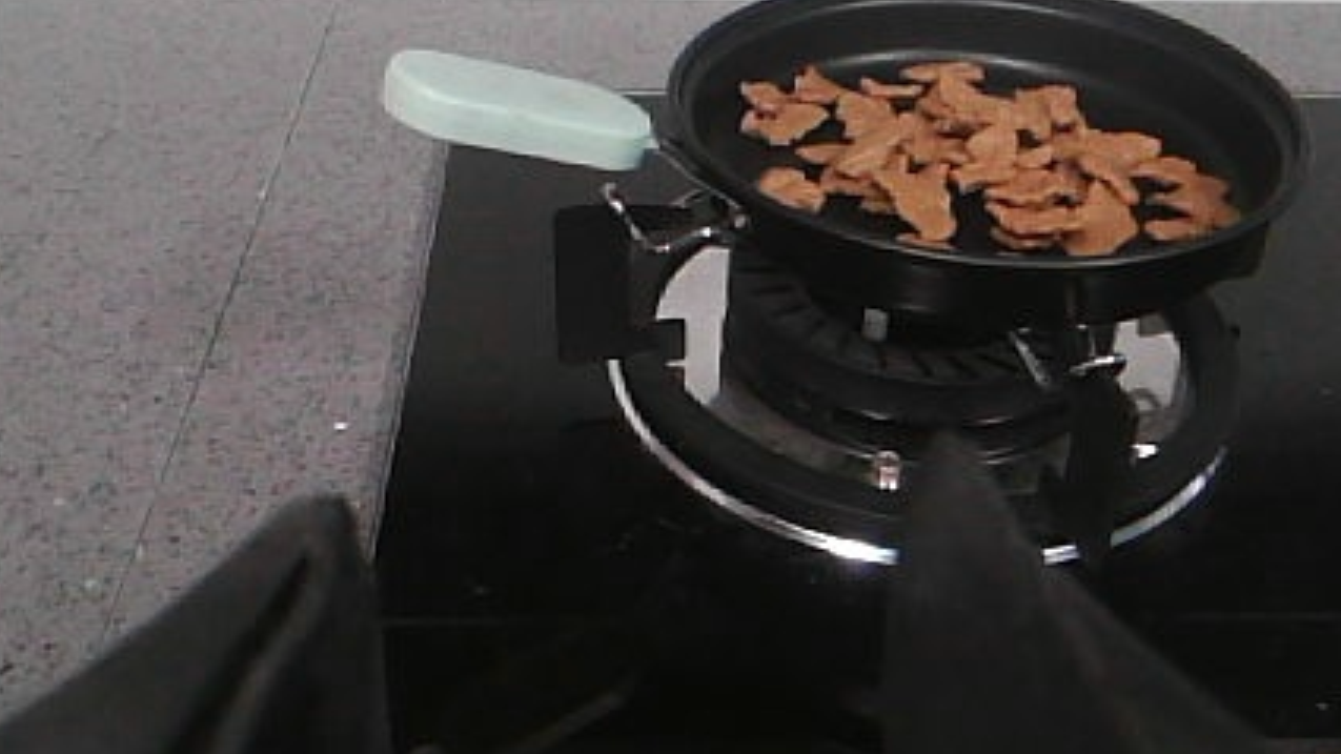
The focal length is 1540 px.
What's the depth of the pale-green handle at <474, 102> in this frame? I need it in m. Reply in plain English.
The z-distance from the camera to the pale-green handle at <474, 102> is 0.340 meters.
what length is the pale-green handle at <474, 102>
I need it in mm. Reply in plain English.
Taking its longest dimension, the pale-green handle at <474, 102> measures about 62 millimeters.
